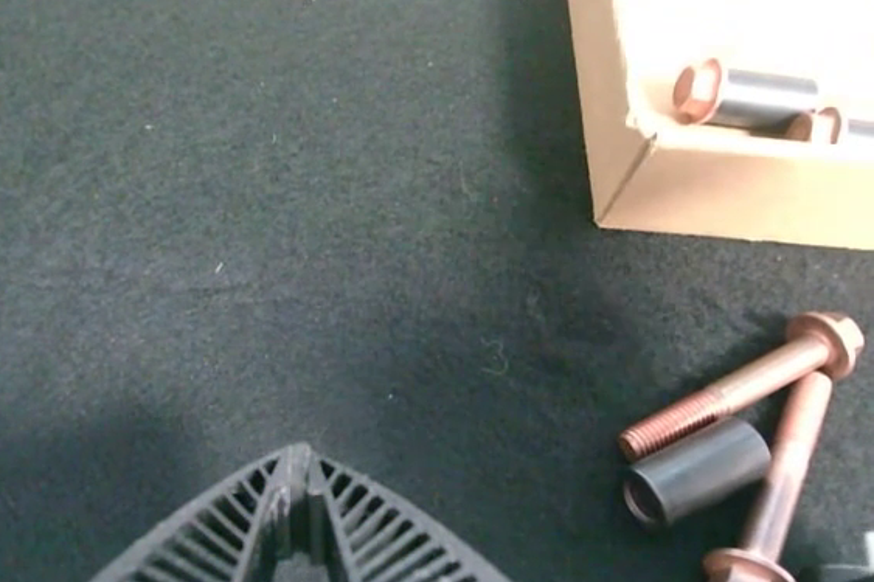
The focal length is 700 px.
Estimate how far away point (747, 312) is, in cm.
20.4
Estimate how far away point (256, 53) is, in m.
0.235
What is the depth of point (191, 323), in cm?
19.1
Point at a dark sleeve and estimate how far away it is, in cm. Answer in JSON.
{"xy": [696, 472], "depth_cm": 16.9}
